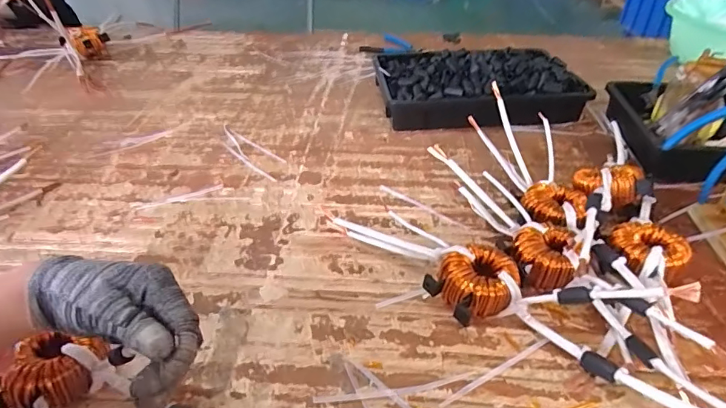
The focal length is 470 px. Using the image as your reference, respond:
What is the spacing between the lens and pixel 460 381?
436mm

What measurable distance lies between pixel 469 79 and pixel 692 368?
529 millimetres

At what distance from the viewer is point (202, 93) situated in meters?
0.95

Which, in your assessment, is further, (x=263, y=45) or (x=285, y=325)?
(x=263, y=45)

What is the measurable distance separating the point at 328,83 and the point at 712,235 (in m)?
0.71

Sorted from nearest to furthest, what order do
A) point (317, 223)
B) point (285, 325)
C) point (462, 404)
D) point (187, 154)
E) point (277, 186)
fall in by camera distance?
point (462, 404) < point (285, 325) < point (317, 223) < point (277, 186) < point (187, 154)

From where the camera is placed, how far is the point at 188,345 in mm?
304

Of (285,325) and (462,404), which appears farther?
(285,325)

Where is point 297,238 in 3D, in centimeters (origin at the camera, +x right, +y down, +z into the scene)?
(-8.4, 4.4, 59.7)

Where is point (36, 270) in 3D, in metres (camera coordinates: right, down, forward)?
(-0.229, 0.047, 0.330)

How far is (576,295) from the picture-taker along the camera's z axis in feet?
1.40

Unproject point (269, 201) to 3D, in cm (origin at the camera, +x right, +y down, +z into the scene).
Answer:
(-13.0, -0.3, 65.7)

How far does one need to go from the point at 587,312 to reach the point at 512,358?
0.350 ft

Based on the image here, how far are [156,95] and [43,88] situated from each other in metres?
0.27

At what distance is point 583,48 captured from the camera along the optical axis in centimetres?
110.1

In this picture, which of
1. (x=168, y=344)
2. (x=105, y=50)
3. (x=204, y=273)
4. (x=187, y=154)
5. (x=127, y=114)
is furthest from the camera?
(x=105, y=50)

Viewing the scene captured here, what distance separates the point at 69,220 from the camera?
0.62 meters

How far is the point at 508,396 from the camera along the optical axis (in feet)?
1.39

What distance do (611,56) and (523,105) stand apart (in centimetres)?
43.9

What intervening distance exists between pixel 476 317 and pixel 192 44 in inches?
40.31

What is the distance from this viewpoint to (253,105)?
909 mm

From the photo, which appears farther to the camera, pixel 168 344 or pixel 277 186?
pixel 277 186

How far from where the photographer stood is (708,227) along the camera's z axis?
0.59 m
